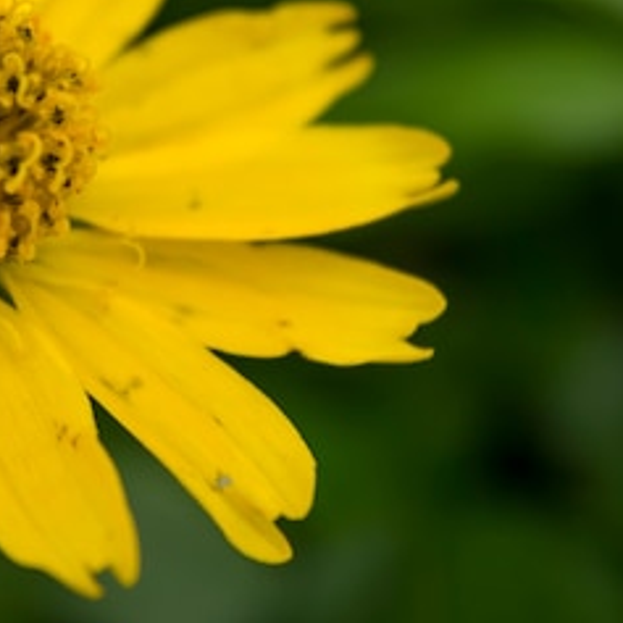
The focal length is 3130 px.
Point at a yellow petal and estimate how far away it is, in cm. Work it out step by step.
Pixel: (258, 295)
Edges: (38, 253), (427, 322)
Apparent size = sqrt((427 - 38)^2 + (322 - 253)^2) = 395 px
Actual size: about 1.1 cm
Distance from the camera = focal length * actual size / apparent size = 3130 * 1.1 / 395 = 8.7 cm
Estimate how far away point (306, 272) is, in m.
0.086
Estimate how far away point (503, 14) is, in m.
0.129
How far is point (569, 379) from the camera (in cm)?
12.6
